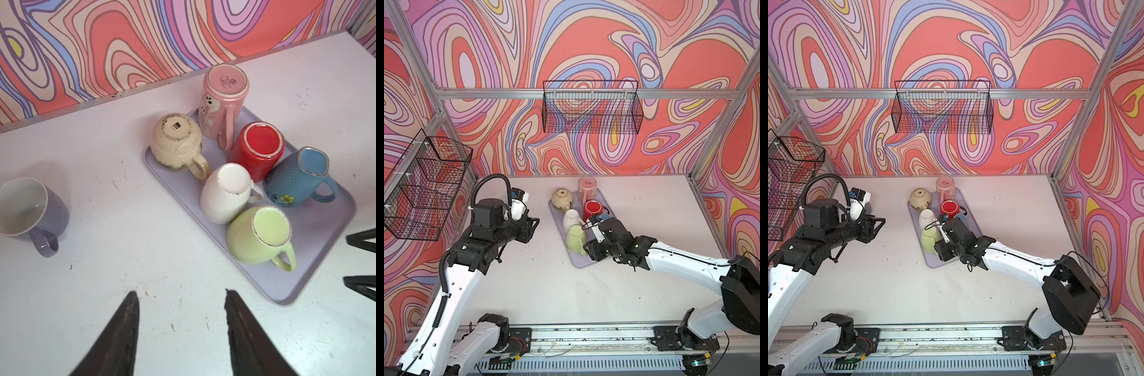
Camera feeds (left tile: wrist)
After going 50 centimeters forward, am I still short of the purple-grey mug at pixel <26, 209>? Return a boolean.
Answer: False
distance from fingertips to the lavender tray at pixel <319, 234> (centimetres)?
Answer: 40.6 centimeters.
On which side, left or right, of the fingers is the purple-grey mug at pixel <26, 209>?
Answer: Left.
